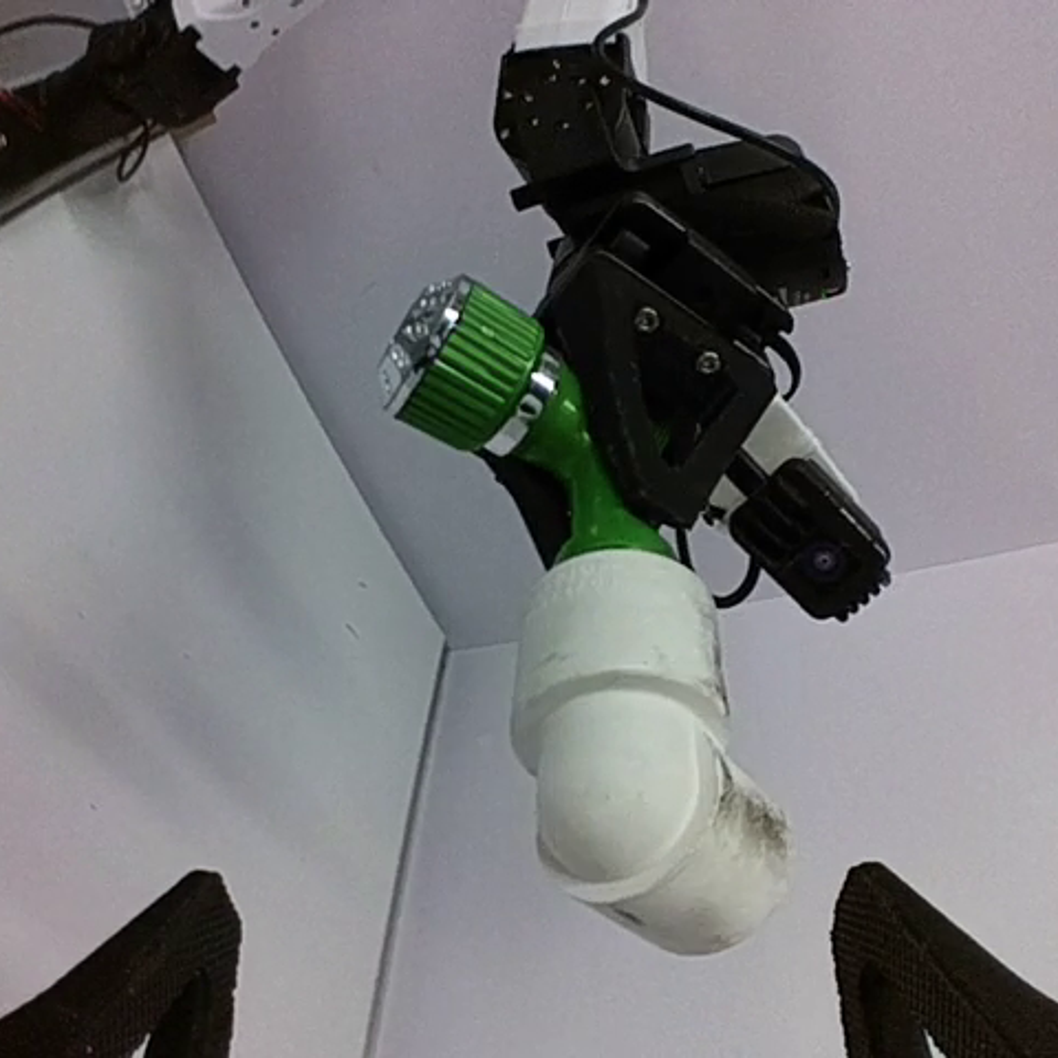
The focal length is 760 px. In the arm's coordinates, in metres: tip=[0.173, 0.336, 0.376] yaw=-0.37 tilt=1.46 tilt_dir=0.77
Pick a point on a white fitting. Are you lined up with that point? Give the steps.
White fitting: at (657, 832)
Spot straight below the gripper: left of the picture
Error right in the picture ≈ 0.000 m
Error up in the picture ≈ 0.009 m
Picture right, in the arm's axes = (cos(yaw), sin(yaw)) = (cos(-0.37), sin(-0.37)) = (0.932, -0.362)
Picture up, in the arm's axes = (-sin(yaw), cos(yaw)) = (0.362, 0.932)
Move = error right × picture right + error up × picture up = 0.000 × (0.932, -0.362) + 0.009 × (0.362, 0.932) = (0.003, 0.008) m
Goal = tip + move = (0.173, 0.336) + (0.003, 0.008) = (0.176, 0.344) m
Distance to move = √(0.003² + 0.008²) = 0.009 m
Lined up (within 0.02 m)? 0.009 < 0.02, so yes
